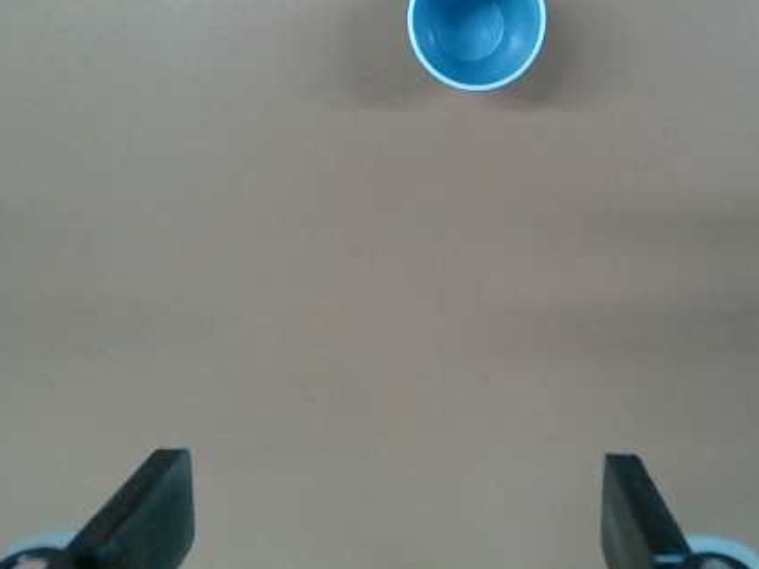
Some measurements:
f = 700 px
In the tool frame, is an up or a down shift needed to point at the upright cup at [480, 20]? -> up
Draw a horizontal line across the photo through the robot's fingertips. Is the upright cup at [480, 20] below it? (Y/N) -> N
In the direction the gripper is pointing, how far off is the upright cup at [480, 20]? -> 353 mm
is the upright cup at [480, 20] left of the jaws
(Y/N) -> N
